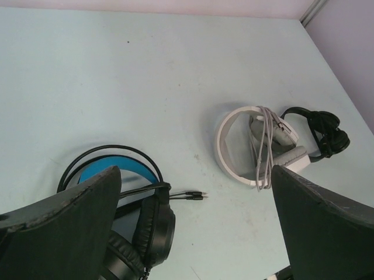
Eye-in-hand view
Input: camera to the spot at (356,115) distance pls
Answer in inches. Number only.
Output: 30.2
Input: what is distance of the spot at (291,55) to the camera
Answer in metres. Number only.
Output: 0.801
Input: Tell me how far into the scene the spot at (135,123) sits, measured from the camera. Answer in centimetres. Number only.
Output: 52.9
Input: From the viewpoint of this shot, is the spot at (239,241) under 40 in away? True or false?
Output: True
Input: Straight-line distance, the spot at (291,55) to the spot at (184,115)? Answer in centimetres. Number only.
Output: 47.1
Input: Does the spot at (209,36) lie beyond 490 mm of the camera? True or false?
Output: True
